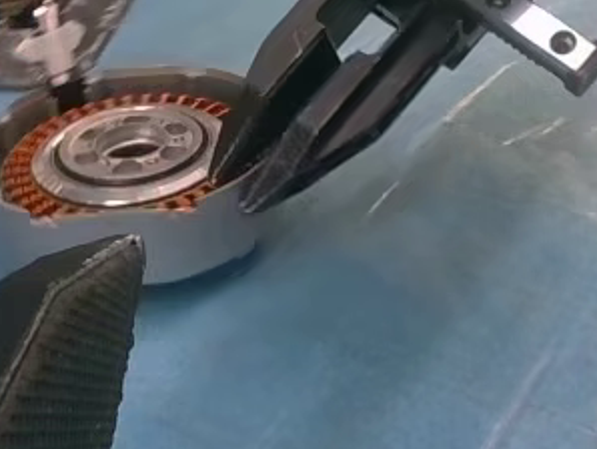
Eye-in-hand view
[request] how far apart the spot at pixel 207,305 and the spot at pixel 65,3
(in centimeters)
[reply] 9.5 centimetres
[request] What's the distance from my viewpoint to the spot at pixel 515,443? (in centimeters)
[reply] 18.9 centimetres
[request] I want to know how far the spot at pixel 255,223 is from the camera. (in centimeters)
[reply] 24.4 centimetres
[request] How far from the camera would you say the spot at pixel 129,87 is? (in centimeters)
[reply] 26.3 centimetres
